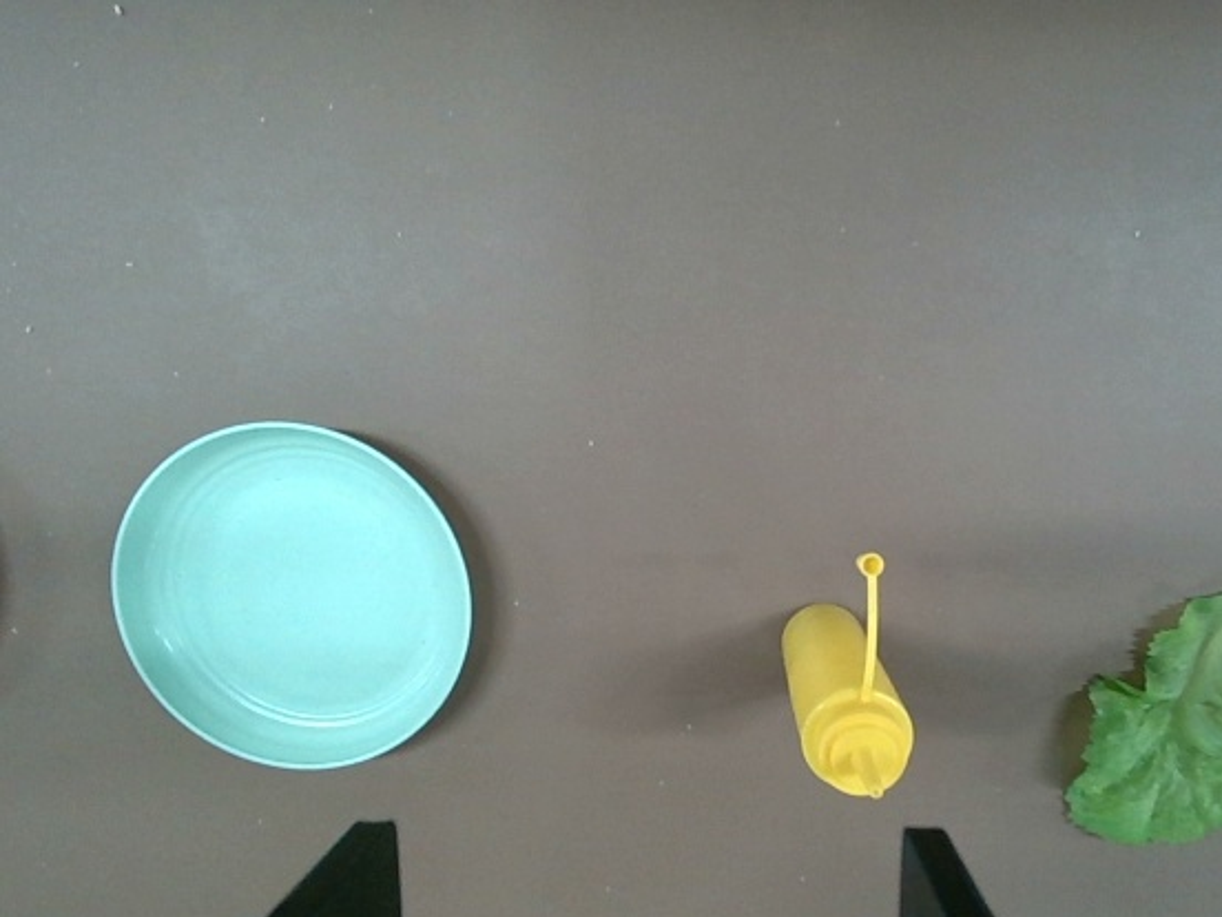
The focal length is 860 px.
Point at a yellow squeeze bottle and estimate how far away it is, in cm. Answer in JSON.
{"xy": [853, 720], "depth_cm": 35.4}
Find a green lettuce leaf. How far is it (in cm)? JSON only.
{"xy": [1174, 754], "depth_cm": 50.6}
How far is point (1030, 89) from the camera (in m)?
0.44
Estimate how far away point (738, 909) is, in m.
0.54
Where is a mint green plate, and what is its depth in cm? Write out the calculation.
Pixel: (293, 592)
Edge pixels: (161, 465), (421, 725)
Size in the image = √((421 − 161)² + (725 − 465)²) = 368 px
Physical size ≈ 19.8 cm
Distance = focal length × physical size ÷ size in the image = 860 × 19.8 ÷ 368 = 46.3 cm
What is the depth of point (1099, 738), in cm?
49.8
